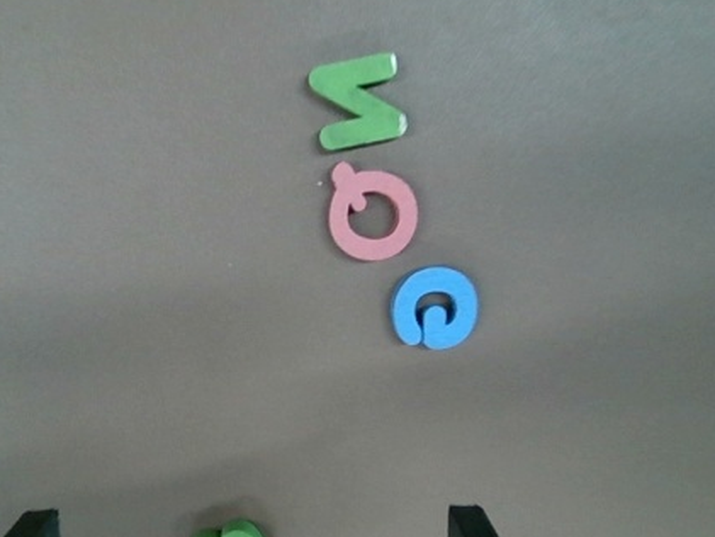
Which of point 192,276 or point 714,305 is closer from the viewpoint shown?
point 192,276

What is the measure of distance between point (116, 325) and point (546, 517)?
18.8 centimetres

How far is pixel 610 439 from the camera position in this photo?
0.883ft

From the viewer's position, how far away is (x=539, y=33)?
0.800ft

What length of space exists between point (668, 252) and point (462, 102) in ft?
0.320

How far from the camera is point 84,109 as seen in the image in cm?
23.2

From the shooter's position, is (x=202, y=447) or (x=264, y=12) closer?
(x=264, y=12)

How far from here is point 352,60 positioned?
231 millimetres

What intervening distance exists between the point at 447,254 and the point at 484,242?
15 millimetres

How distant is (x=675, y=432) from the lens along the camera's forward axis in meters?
0.271

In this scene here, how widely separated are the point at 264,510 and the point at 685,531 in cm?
17.2

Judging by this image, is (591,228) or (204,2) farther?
(591,228)

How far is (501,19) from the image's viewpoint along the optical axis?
0.793 ft

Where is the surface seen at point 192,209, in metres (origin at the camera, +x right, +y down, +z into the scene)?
(-0.061, -0.022, 0.241)

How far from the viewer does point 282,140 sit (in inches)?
9.46

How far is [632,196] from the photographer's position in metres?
0.256

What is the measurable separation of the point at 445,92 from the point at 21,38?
0.154 m

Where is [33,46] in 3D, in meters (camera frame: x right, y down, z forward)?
(-0.117, -0.080, 0.227)

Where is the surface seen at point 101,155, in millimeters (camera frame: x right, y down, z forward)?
(-94, -42, 235)

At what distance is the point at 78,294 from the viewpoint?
0.790 ft

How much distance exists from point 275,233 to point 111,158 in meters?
0.067
